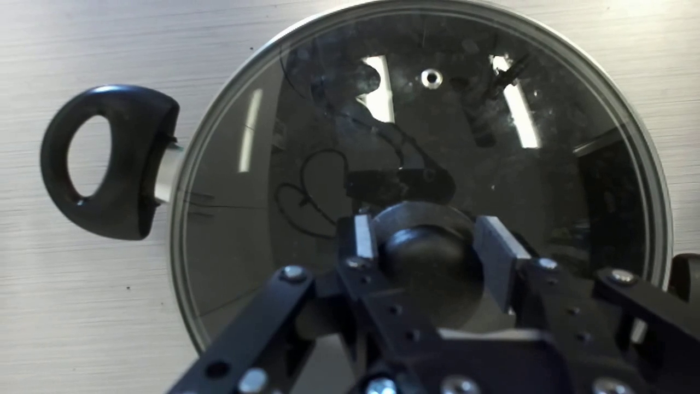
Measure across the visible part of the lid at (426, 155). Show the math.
Actual size ≈ 23.2 cm
Opposite edges: (176, 191), (641, 125)
Size in the image = √((641 − 176)² + (191 − 125)²) = 470 px
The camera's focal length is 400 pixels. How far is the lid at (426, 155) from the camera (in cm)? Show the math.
Distance from the camera = focal length × actual size ÷ size in the image = 400 × 23.2 ÷ 470 = 19.7 cm
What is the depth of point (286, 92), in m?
0.20
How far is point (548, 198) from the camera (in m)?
0.20
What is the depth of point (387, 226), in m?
0.17
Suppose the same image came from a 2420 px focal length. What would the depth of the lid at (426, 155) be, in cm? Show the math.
Distance from the camera = focal length × actual size ÷ size in the image = 2420 × 23.2 ÷ 470 = 119.5 cm
